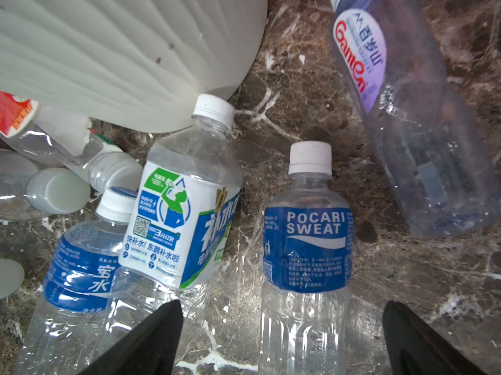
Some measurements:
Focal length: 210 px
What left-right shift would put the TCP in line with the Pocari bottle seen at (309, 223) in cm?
1.9 centimeters to the right or so.
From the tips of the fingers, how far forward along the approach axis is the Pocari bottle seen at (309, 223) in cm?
Close to 4.2 centimeters.
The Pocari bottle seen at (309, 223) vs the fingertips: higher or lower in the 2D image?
The Pocari bottle seen at (309, 223) is higher in the 2D image.
